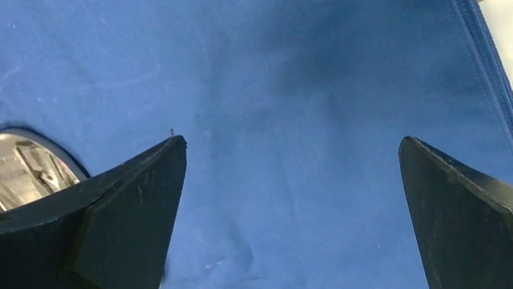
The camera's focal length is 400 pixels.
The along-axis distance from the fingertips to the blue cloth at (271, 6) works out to 0.05 m.
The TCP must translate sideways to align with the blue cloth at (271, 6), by 0.01 m to the left.
